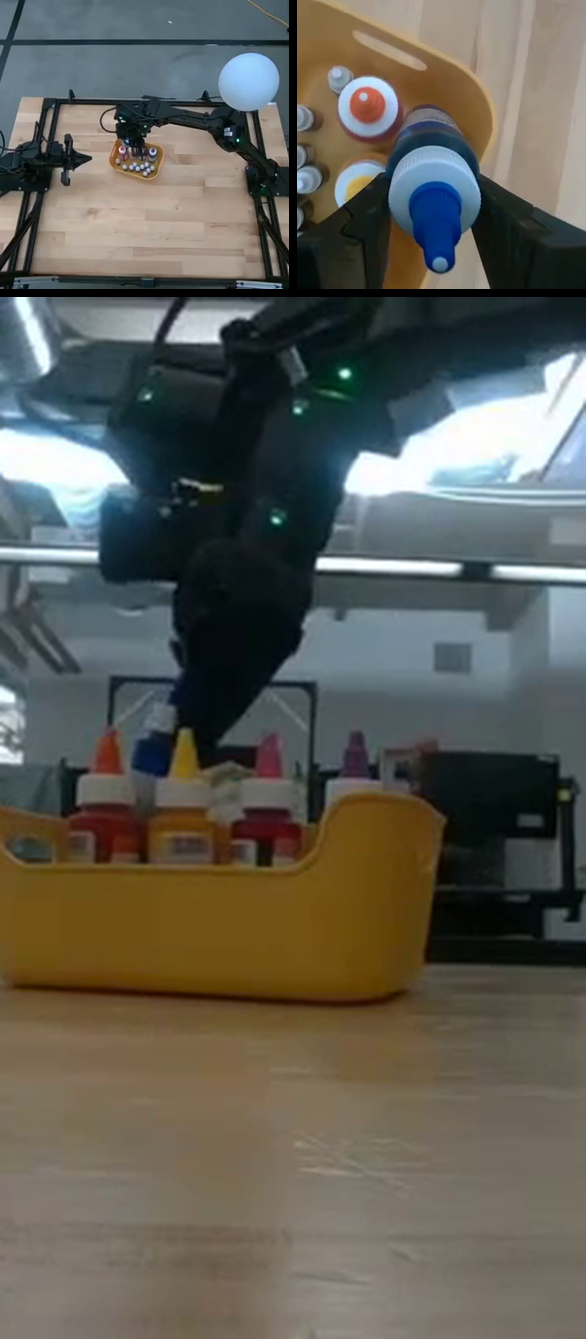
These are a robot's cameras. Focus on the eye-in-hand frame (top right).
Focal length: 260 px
Q: nearer the camera? the orange plastic tray seen at [480, 112] or the blue-capped food coloring bottle seen at [433, 184]
A: blue-capped food coloring bottle
Q: Could you estimate how much farther the surface at [398, 160] is from the camera than the surface at [518, 276] (centimetres)?
A: 2.2
Q: Measure the straight-line distance from the orange plastic tray seen at [480, 112] to the blue-capped food coloring bottle seen at [433, 184]. Use centimetres.
A: 7.9
Q: Is the distance from the camera to the surface at [457, 221] greater than the distance to the surface at [503, 117]? Reply YES or NO.
A: NO
Q: What is the direct line distance between the surface at [576, 40] and the surface at [457, 221] (centimetres)?
A: 23.1
Q: Give the depth of the surface at [576, 40] relative to the camera. Use centimetres.
A: 24.1
